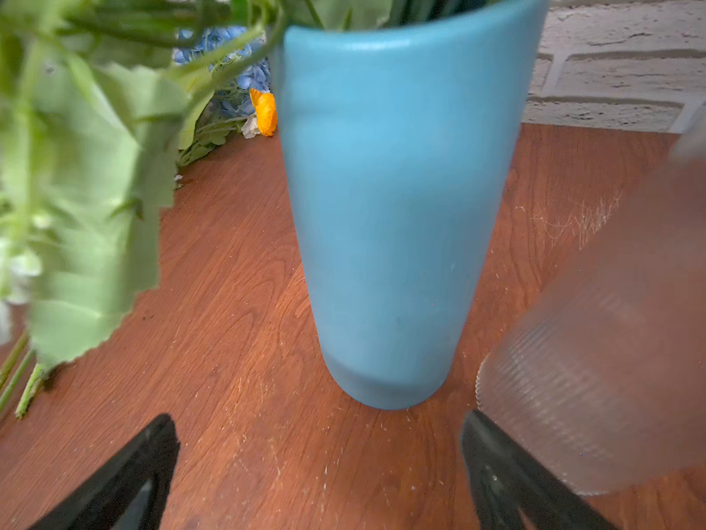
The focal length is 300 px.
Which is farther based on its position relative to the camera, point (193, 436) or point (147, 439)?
point (193, 436)

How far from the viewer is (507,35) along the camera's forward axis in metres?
0.070

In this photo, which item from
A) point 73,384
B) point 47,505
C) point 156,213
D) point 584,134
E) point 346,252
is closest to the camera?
point 156,213

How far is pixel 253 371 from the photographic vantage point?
243mm

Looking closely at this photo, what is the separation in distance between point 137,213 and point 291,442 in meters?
0.199

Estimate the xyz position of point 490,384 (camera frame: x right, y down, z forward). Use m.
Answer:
(0.089, 0.074, 0.212)

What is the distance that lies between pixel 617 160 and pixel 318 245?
0.394 metres

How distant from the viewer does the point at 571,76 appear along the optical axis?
0.394 m

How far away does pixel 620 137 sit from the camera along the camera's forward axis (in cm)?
38.0

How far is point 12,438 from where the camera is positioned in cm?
22.0

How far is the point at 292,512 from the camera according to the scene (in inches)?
7.45

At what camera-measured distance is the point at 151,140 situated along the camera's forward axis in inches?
2.21

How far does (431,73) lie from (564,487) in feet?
0.292

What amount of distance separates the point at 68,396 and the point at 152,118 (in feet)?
1.030

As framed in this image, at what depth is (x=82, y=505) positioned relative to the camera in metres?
0.055

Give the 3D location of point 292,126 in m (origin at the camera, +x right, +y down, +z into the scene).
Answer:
(-0.018, -0.038, 0.086)

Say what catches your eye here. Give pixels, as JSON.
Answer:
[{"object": "ribbed clear glass", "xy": [626, 321]}]

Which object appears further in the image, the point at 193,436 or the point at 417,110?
the point at 193,436
